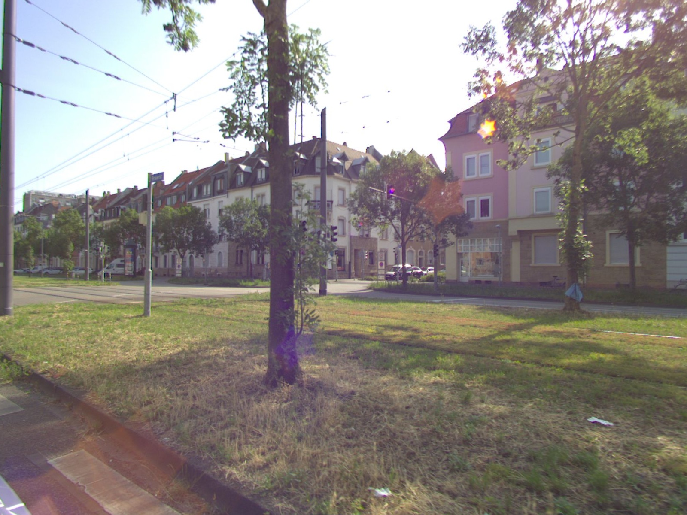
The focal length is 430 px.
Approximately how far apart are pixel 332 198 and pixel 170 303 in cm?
3384

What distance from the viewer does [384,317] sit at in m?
11.7

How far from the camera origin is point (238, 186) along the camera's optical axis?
57.7 meters

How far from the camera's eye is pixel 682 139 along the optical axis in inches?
779

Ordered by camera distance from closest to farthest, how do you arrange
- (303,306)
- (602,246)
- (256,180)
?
1. (303,306)
2. (602,246)
3. (256,180)

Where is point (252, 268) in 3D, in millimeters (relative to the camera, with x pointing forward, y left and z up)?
(51971, 11148, -1343)

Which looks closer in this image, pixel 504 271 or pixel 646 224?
pixel 646 224

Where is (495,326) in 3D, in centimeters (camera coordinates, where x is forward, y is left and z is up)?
(982, -340, -150)

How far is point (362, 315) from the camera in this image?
39.8 ft

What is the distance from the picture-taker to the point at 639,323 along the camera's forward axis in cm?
1058

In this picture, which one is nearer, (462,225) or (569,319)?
(569,319)

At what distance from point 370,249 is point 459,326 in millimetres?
44331

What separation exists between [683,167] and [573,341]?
56.6 ft

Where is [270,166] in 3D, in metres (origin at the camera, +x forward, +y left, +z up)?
(4.08, 0.70, 0.85)

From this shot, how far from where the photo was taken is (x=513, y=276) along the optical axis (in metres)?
33.7

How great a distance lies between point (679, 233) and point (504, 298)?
27.7 feet

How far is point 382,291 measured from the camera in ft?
102

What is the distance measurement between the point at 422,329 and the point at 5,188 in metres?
10.5

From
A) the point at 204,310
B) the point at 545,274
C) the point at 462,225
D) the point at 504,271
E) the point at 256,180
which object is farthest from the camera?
the point at 256,180

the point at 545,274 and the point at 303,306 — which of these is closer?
the point at 303,306

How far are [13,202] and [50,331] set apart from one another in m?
3.69

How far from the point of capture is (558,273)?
1251 inches

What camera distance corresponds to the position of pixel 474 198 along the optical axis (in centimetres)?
3613
